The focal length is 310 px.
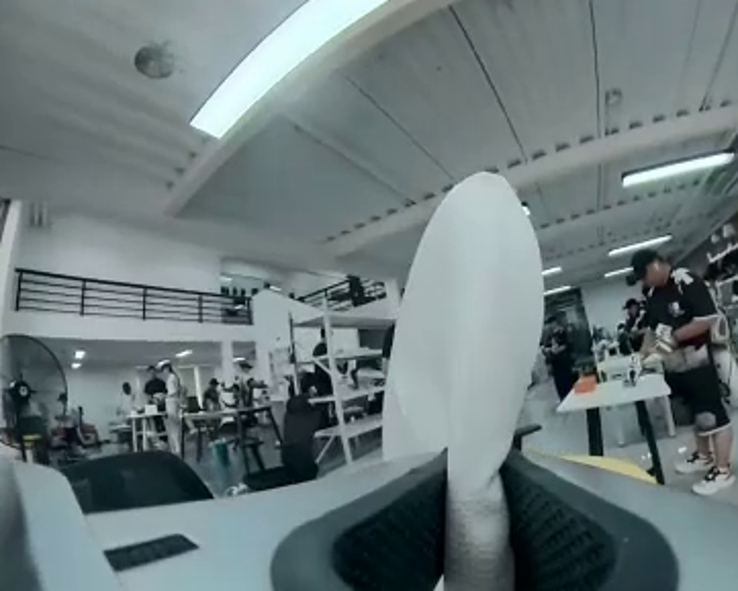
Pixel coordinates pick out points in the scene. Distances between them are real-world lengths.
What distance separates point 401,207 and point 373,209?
31.0 cm

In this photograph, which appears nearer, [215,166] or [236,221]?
[215,166]

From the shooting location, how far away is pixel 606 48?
47.73 inches

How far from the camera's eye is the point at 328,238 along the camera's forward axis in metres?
3.966

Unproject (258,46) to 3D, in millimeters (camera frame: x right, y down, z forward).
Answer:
(-531, -1008, 1136)

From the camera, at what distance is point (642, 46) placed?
109.8 centimetres

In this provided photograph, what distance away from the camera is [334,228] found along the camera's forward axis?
12.200 feet

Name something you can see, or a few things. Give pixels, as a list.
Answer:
- cushion (465, 305)

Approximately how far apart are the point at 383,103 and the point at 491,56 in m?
0.763

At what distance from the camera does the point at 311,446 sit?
8.995ft

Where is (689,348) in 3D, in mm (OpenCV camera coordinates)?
(1835, 330, 1139)

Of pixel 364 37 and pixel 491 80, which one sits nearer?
pixel 364 37

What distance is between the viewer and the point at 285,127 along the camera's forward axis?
2113 mm

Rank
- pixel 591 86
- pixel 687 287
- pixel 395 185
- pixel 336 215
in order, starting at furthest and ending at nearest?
pixel 336 215
pixel 395 185
pixel 591 86
pixel 687 287

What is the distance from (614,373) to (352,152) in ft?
10.083

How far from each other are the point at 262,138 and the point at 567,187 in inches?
119.13

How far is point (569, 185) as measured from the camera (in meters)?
2.793

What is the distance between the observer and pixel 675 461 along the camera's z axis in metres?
1.398
